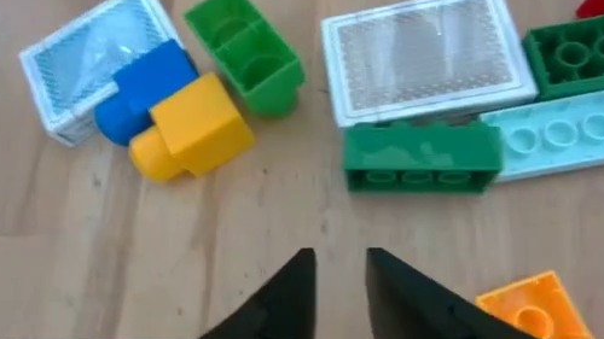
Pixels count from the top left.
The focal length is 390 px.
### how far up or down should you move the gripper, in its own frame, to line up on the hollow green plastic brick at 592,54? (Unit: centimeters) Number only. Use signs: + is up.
+5.4

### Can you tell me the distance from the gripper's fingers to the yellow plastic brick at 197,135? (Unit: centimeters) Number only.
10.4

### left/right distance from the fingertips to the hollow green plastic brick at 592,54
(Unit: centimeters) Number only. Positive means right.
+11.8

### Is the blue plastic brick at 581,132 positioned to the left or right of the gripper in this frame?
right

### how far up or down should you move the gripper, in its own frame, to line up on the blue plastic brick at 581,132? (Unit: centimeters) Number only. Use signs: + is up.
+2.2

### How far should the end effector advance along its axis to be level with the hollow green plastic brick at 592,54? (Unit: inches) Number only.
3.4

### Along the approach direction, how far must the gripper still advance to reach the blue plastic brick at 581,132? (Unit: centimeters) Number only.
7.4

